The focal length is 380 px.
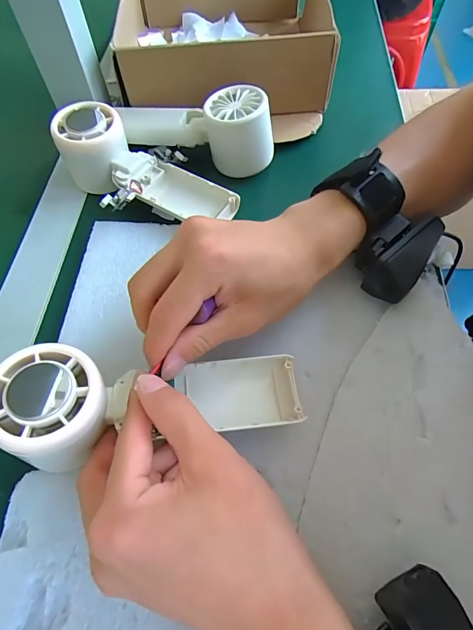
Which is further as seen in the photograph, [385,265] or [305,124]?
[305,124]

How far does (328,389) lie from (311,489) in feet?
0.195

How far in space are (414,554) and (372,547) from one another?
0.068 feet

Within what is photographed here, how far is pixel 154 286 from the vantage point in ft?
0.687

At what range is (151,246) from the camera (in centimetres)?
30.4

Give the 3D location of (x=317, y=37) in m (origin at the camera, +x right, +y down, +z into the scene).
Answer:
(0.070, -0.241, 0.333)

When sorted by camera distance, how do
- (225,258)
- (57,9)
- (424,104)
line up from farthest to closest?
(424,104) → (57,9) → (225,258)

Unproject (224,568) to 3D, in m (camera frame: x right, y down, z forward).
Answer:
(-0.005, 0.095, 0.144)

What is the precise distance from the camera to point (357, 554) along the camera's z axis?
0.199 m

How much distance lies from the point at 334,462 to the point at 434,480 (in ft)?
0.180

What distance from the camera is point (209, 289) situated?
19.6 centimetres

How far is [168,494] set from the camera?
157 mm

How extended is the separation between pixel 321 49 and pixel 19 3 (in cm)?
24.9

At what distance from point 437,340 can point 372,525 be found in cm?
12.5

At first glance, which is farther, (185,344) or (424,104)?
(424,104)

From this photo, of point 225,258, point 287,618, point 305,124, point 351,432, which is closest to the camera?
point 287,618

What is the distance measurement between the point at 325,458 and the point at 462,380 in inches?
4.03

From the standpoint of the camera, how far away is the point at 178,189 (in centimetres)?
32.4

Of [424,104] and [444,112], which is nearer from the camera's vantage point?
[444,112]

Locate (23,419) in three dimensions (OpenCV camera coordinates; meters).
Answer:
(-0.100, 0.049, 0.180)

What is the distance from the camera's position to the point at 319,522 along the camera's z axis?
0.679 feet

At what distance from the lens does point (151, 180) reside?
0.323 meters

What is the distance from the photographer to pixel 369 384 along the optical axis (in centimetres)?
24.1
